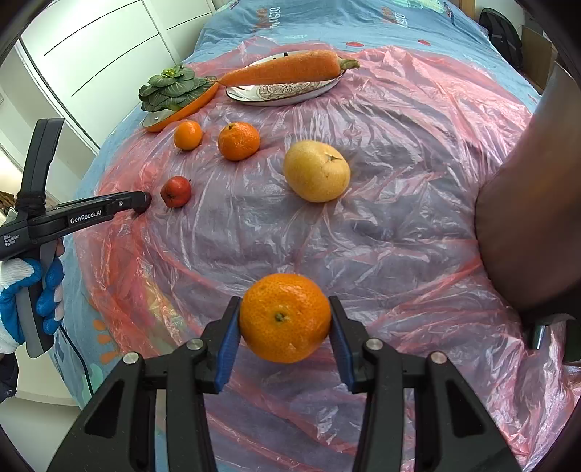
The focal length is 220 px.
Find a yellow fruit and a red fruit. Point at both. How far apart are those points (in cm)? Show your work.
Yellow fruit: pixel (317, 173), depth: about 15.2 cm
Red fruit: pixel (176, 190), depth: about 19.8 cm
Difference across the image: about 13.0 cm
Depth difference = 19.8 - 15.2 = 4.6 cm
Total distance = sqrt(difference across the image^2 + depth difference^2) = sqrt(13.0^2 + 4.6^2) = 13.8 cm
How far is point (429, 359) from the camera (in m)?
0.062
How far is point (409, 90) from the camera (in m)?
0.203
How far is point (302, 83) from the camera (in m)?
0.288
